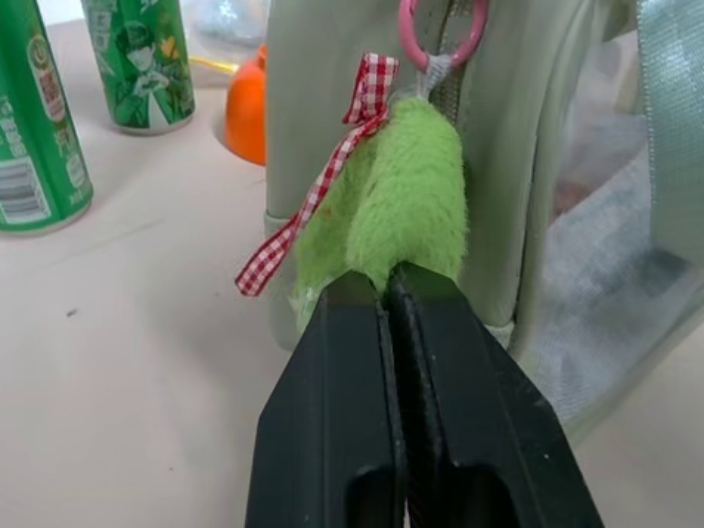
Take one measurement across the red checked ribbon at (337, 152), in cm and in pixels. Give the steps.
Actual size: about 5.8 cm
Opposite edges: (256, 295), (392, 58)
Apparent size = sqrt((392 - 256)^2 + (295 - 58)^2) = 273 px
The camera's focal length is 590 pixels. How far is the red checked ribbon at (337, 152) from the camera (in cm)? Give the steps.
Distance from the camera = focal length * actual size / apparent size = 590 * 5.8 / 273 = 12.5 cm
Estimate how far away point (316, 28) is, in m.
0.13
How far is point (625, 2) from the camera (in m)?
0.12
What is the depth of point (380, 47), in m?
0.12
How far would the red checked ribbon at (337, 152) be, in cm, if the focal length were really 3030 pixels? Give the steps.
Distance from the camera = focal length * actual size / apparent size = 3030 * 5.8 / 273 = 64.4 cm
